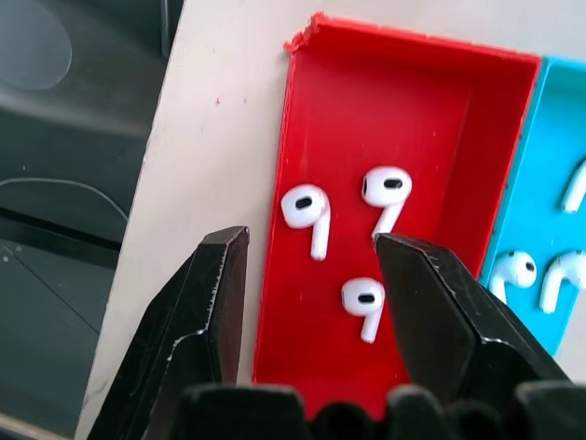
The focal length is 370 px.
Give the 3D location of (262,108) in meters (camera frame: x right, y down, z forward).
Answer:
(-0.011, -0.039, 0.129)

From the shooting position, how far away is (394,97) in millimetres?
131

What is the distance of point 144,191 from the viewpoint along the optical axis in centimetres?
13.4

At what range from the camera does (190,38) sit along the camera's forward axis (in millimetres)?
123

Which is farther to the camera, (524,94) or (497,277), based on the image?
(497,277)

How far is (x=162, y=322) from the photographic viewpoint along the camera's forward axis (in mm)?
63

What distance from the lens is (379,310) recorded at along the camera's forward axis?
0.482ft

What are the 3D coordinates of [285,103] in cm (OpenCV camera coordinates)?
(-0.3, -4.0, 12.6)

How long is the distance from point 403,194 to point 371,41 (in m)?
0.053

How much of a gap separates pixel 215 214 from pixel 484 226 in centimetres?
9.4

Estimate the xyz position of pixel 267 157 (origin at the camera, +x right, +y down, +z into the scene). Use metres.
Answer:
(-0.009, -0.023, 0.133)

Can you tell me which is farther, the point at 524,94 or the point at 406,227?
the point at 406,227

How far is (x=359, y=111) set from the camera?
0.131 meters

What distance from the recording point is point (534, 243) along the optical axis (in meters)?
0.152

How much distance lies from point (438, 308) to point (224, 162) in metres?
0.090

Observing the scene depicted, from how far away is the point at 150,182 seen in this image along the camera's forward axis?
5.25 inches

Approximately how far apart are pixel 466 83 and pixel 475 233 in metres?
0.053

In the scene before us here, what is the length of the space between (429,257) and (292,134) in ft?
0.240

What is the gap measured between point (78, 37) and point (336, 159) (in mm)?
244

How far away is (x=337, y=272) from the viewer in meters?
0.148
